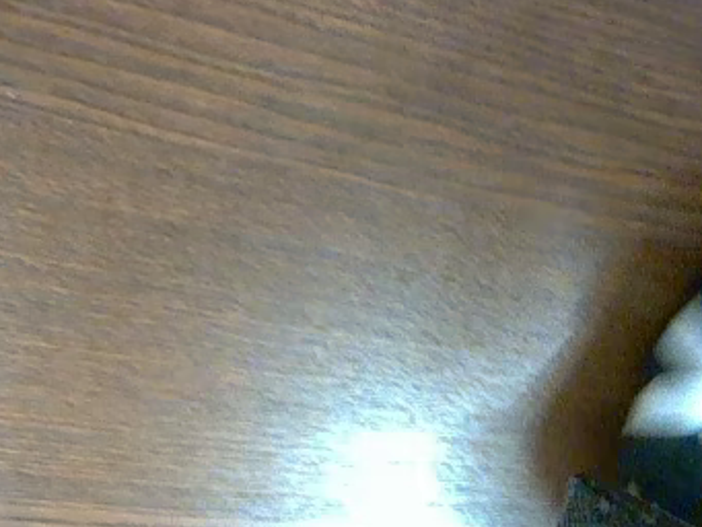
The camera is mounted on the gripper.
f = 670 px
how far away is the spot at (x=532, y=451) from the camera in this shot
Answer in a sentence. The estimated depth of the spot at (x=532, y=451) from the camera is 0.276 m.
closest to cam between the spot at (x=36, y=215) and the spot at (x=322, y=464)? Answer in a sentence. Between the spot at (x=36, y=215) and the spot at (x=322, y=464), the one more in the foreground is the spot at (x=36, y=215).
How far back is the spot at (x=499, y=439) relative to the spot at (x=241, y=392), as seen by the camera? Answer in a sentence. The depth gap between the spot at (x=241, y=392) and the farther spot at (x=499, y=439) is 0.037 m.
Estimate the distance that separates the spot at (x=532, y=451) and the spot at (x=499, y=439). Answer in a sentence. A straight line from the spot at (x=532, y=451) to the spot at (x=499, y=439) would be 0.017 m long.
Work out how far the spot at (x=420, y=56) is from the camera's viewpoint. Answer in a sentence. From the lens, the spot at (x=420, y=56) is about 0.208 m away.
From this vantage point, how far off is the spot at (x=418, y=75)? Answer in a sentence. From the lens, the spot at (x=418, y=75) is about 0.210 m away.
